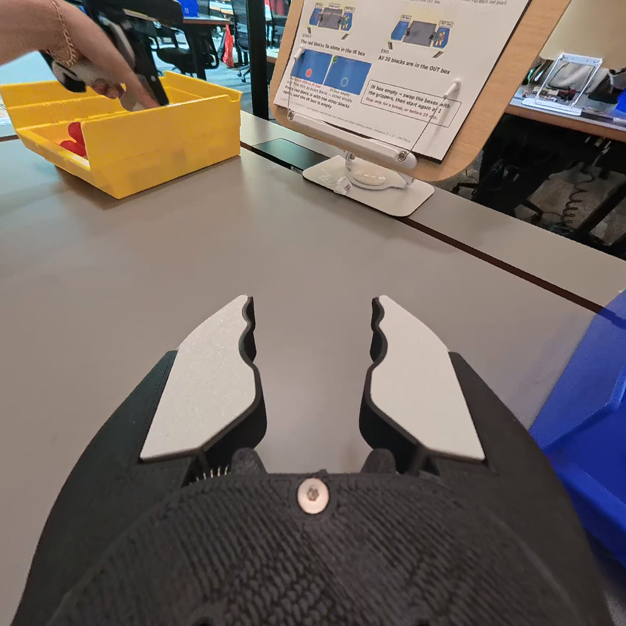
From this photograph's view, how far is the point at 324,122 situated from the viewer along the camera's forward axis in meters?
0.385

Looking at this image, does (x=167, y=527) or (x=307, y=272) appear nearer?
(x=167, y=527)

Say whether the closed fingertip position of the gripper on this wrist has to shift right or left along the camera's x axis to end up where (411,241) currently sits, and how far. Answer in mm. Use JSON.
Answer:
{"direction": "right", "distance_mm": 149}

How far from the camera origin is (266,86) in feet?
2.568

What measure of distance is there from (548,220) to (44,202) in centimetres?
281.9

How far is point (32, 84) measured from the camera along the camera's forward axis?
1.315ft

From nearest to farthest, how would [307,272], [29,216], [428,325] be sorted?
[428,325]
[307,272]
[29,216]

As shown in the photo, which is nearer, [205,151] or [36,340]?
[36,340]

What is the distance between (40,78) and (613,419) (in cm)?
147.9

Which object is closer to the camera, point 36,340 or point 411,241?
point 36,340

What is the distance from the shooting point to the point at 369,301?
0.310m

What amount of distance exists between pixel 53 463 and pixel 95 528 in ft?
0.665

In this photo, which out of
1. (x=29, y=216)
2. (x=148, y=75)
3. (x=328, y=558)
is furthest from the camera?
(x=148, y=75)

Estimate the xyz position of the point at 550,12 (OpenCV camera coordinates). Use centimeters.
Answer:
(23.4, -29.6, 25.9)

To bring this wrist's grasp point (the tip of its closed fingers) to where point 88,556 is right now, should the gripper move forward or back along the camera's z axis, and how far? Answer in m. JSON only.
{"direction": "back", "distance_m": 0.100}

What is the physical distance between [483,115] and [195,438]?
1.355ft

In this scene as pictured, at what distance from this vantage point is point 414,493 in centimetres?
5.0

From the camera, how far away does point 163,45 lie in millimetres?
3127

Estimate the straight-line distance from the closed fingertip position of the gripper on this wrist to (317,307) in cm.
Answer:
15.2

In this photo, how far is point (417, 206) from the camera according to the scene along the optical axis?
0.463 metres

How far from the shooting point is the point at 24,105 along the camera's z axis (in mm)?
403

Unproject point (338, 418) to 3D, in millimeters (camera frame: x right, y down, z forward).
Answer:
(22, 87, 219)

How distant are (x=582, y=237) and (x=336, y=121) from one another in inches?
73.48

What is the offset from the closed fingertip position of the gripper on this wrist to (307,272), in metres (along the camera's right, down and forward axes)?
(-0.007, -0.044, 0.188)

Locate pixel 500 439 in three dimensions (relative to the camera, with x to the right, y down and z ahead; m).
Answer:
(0.045, 0.031, 0.063)

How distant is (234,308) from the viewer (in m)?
0.114

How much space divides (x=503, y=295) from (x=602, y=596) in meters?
0.361
